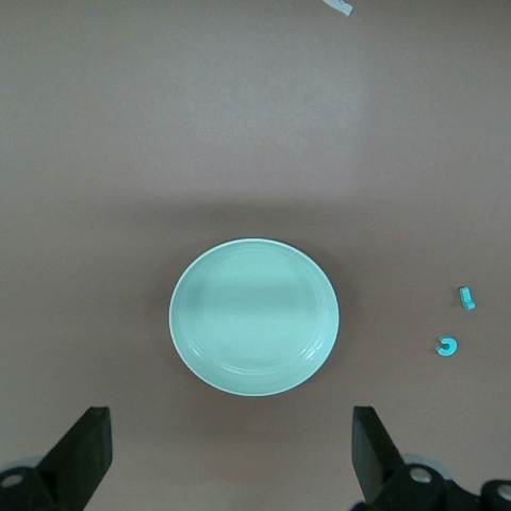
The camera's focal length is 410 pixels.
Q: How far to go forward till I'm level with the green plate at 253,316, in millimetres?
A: Around 332 millimetres to go.
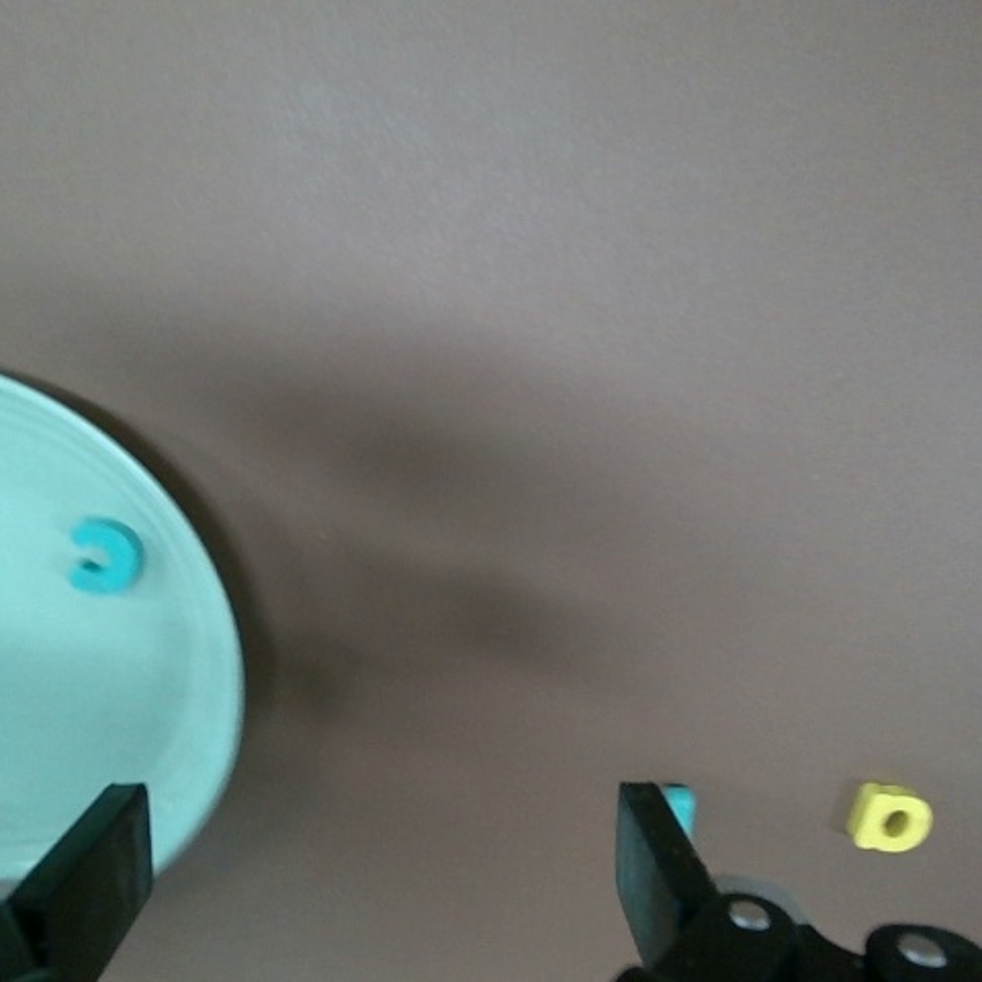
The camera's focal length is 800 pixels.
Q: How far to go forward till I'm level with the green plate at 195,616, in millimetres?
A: Around 92 millimetres to go.
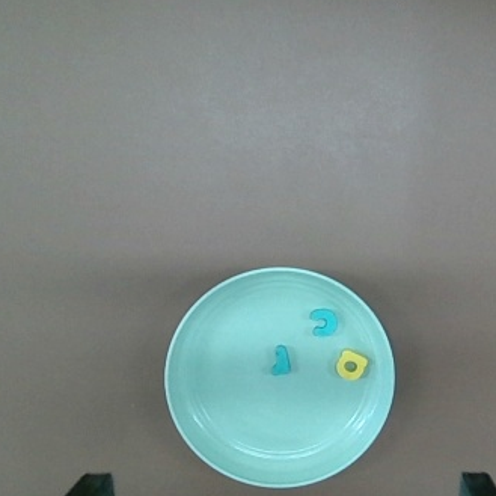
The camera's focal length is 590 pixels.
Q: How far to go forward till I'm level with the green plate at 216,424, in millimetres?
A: Around 347 millimetres to go.
